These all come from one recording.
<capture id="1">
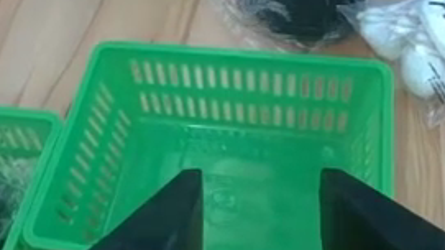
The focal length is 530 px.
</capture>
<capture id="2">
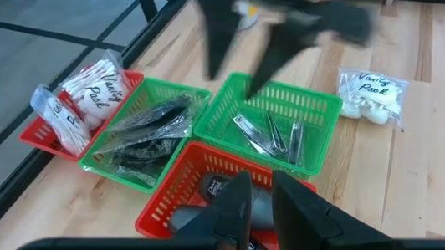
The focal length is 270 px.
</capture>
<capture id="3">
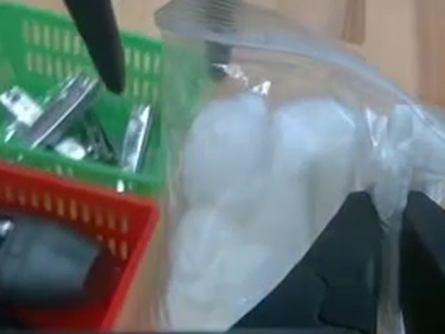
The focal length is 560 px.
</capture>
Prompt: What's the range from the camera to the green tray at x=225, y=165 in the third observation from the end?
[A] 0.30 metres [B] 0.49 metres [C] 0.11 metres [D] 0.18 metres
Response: A

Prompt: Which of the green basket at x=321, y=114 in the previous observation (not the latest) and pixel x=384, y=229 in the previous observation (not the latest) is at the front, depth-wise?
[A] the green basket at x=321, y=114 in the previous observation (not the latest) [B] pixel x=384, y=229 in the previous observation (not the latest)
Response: B

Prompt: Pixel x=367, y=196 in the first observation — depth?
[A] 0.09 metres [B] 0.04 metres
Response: A

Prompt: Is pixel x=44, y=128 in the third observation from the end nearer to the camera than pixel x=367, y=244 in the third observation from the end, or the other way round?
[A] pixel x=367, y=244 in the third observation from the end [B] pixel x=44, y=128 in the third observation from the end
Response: A

